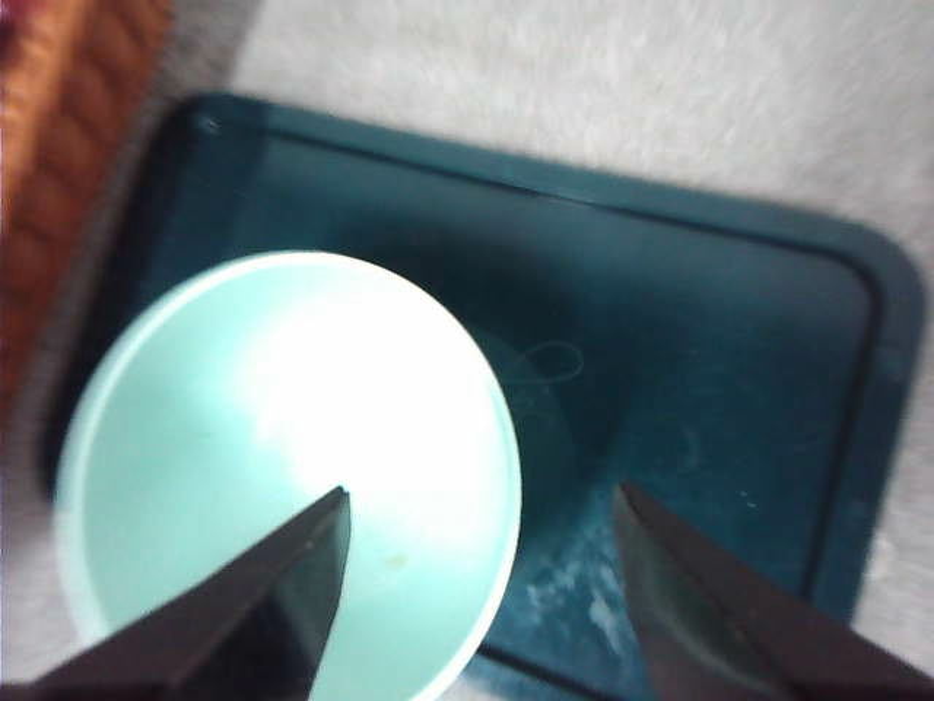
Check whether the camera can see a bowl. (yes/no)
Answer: yes
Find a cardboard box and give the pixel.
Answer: no cardboard box in view
